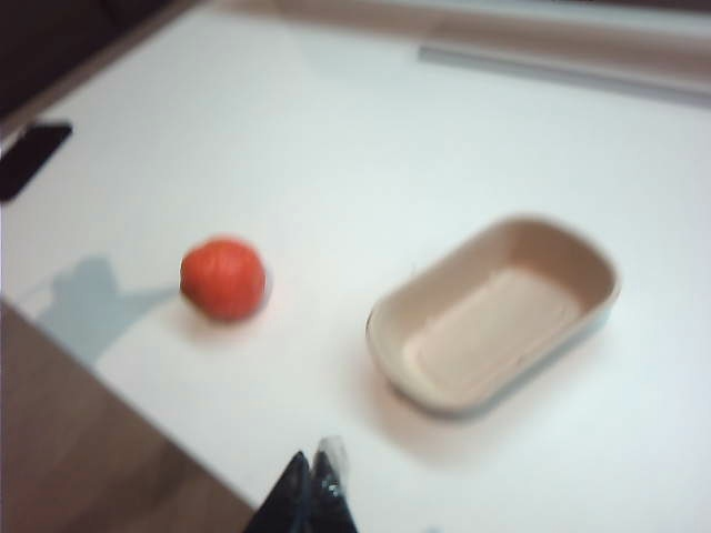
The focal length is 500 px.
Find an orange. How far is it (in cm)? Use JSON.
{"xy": [223, 277], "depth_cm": 42.7}
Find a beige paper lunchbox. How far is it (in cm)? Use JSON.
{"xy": [527, 283], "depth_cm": 42.9}
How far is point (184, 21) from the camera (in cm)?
92.1
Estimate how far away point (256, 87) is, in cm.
72.6
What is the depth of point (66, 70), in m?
2.191
